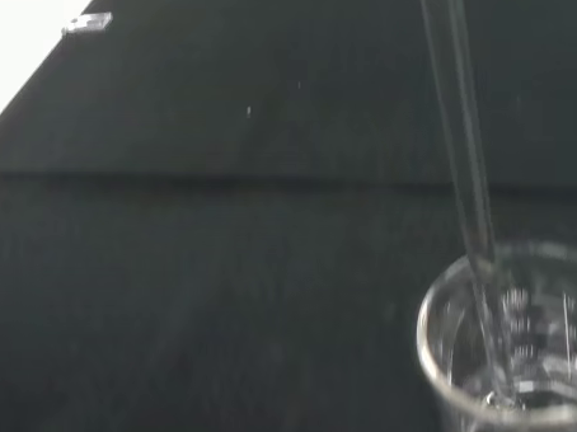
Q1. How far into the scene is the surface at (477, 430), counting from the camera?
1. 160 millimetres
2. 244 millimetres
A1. 2.

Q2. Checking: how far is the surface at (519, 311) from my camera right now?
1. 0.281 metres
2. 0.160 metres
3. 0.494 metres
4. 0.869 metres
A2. 1.

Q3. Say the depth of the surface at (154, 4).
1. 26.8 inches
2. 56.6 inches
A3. 1.

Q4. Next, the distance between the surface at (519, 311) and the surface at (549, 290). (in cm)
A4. 1.5 centimetres

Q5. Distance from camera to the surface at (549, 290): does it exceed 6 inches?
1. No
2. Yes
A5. 2.

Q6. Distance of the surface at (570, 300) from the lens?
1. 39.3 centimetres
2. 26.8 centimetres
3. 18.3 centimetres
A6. 2.

